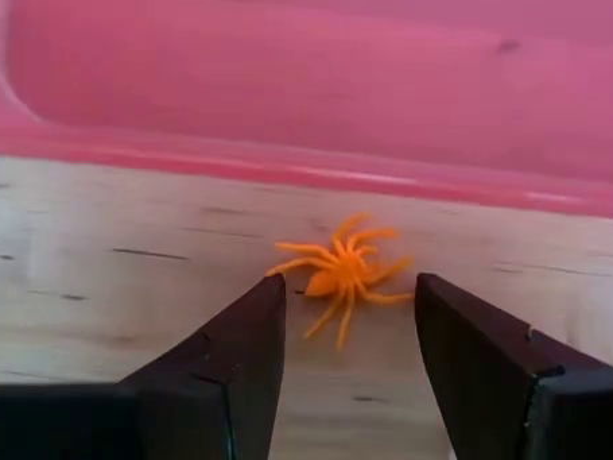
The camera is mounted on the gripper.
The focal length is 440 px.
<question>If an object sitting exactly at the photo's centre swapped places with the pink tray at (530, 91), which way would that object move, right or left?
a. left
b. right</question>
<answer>b</answer>
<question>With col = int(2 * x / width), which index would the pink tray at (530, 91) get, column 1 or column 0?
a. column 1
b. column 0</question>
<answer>a</answer>
